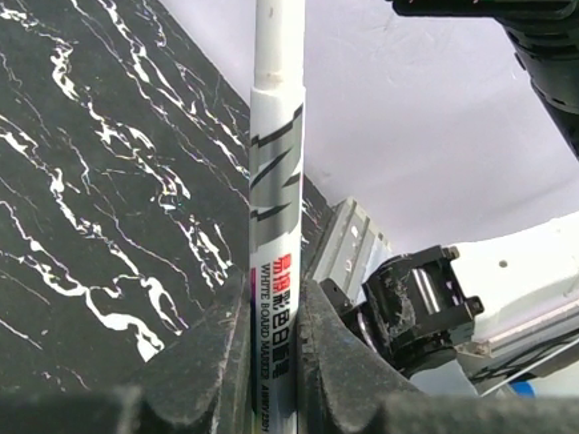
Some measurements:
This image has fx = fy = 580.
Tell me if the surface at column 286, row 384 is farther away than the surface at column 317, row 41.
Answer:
nope
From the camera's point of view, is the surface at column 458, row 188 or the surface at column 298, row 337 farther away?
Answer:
surface at column 458, row 188
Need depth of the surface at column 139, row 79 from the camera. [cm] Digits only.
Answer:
53.9
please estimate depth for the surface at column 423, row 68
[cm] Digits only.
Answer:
66.3
